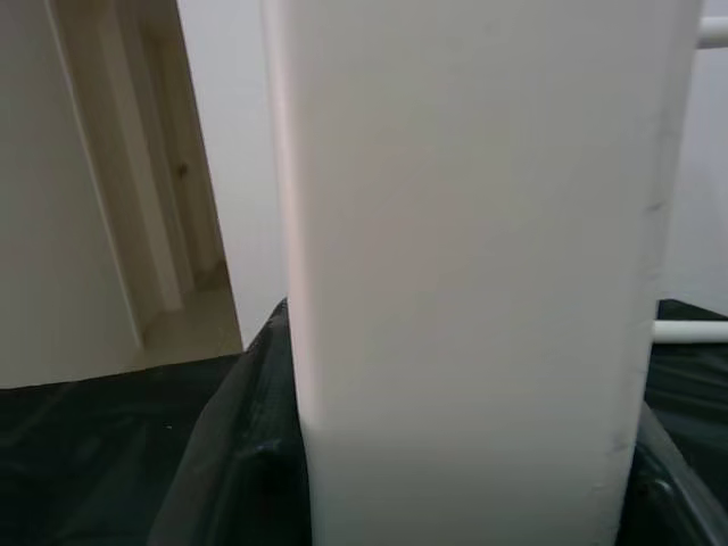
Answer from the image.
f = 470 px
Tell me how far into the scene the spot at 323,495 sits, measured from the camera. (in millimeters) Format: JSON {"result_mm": 60}
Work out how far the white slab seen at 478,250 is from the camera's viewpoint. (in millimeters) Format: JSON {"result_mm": 54}
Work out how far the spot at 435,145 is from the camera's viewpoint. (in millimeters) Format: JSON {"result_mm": 53}
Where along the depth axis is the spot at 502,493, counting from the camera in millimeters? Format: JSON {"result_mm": 59}
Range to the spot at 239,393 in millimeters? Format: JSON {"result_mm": 63}
